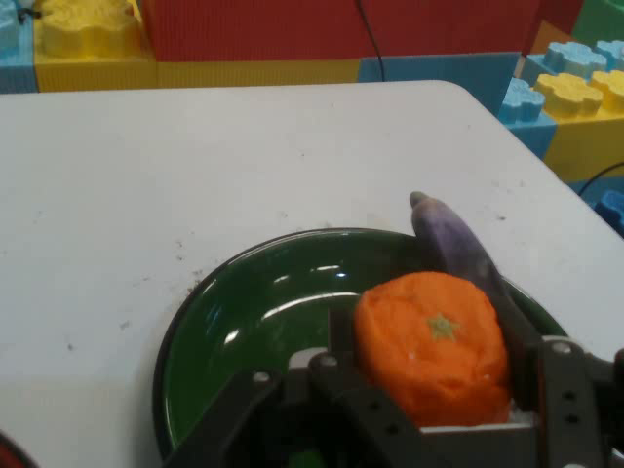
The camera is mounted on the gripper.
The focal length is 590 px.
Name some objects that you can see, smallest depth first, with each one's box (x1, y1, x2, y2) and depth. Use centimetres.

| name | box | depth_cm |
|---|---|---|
| purple eggplant | [410, 192, 541, 408] | 34.2 |
| dark green plate | [153, 228, 565, 456] | 35.0 |
| blue toy block | [0, 18, 38, 94] | 77.2 |
| blue toy block | [0, 0, 20, 51] | 77.7 |
| red toy block | [141, 0, 539, 61] | 79.6 |
| yellow toy block | [33, 0, 158, 92] | 80.1 |
| yellow toy block | [158, 59, 360, 88] | 85.0 |
| blue toy block | [359, 53, 520, 115] | 100.4 |
| blue toy block | [498, 78, 557, 159] | 112.1 |
| yellow toy block | [534, 70, 624, 182] | 120.5 |
| blue toy block | [521, 42, 607, 86] | 131.8 |

